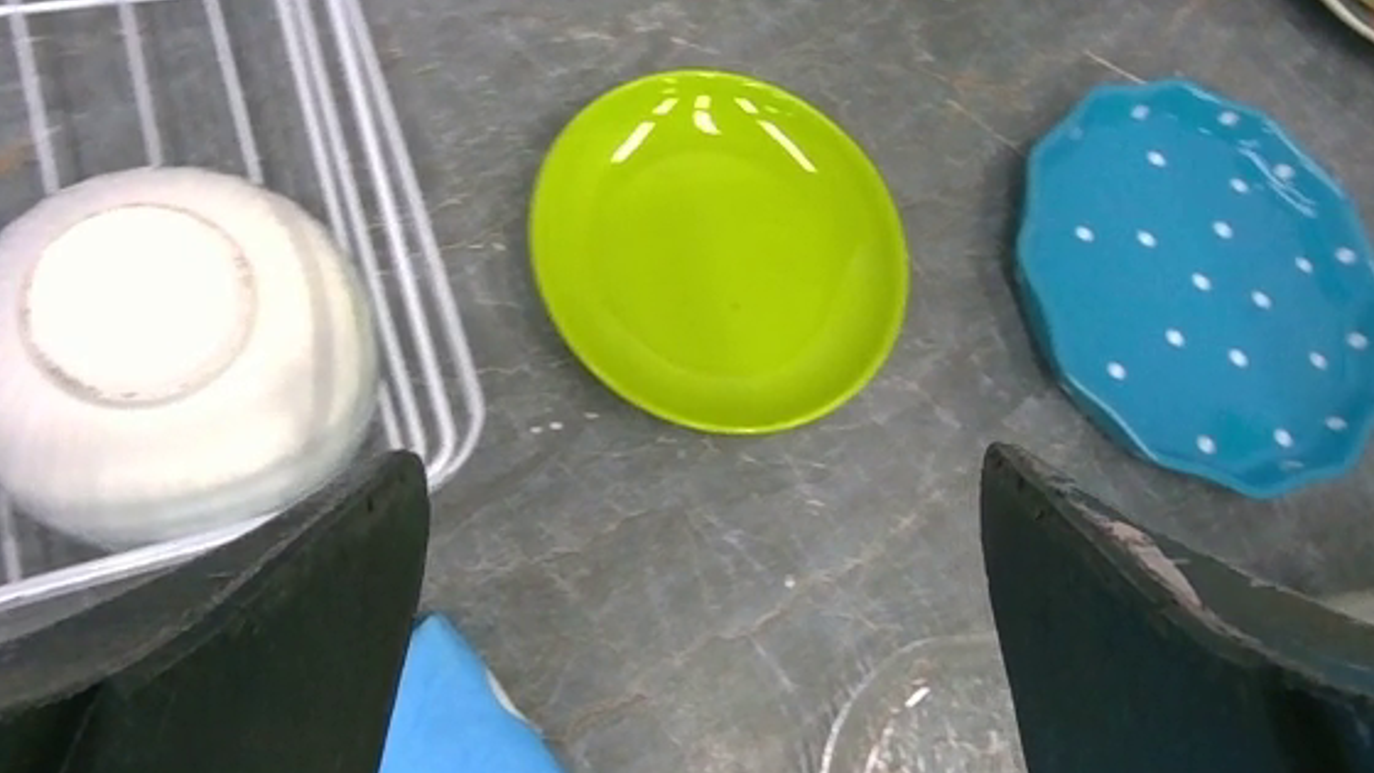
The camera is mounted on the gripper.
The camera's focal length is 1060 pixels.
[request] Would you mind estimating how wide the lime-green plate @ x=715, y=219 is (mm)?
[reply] 150 mm
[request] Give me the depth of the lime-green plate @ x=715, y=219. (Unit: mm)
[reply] 425 mm
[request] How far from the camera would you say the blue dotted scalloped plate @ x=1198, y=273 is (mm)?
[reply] 483 mm
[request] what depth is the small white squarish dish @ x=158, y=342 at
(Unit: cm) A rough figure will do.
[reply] 27 cm
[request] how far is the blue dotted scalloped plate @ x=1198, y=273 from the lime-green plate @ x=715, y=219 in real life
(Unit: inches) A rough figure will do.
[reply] 9 in
